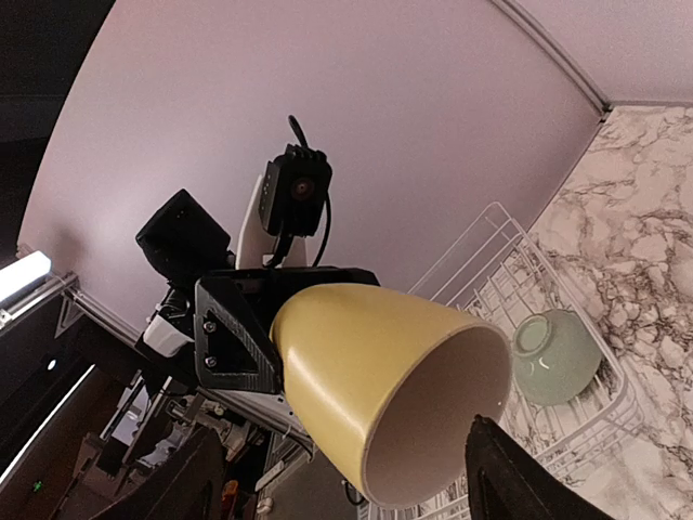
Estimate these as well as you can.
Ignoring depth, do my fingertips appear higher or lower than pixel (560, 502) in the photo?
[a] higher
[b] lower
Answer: a
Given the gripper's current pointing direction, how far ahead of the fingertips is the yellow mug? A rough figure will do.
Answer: 0.02 metres
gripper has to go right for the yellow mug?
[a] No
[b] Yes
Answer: b
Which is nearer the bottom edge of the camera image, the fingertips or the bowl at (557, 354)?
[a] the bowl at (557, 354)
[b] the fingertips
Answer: b
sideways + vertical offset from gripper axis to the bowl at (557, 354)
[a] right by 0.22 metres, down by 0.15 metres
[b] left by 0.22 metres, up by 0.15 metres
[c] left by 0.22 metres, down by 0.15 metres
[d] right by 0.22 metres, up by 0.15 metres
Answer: a
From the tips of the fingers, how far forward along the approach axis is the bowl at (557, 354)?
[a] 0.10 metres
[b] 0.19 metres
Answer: b
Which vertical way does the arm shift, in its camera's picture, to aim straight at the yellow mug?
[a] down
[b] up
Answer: b
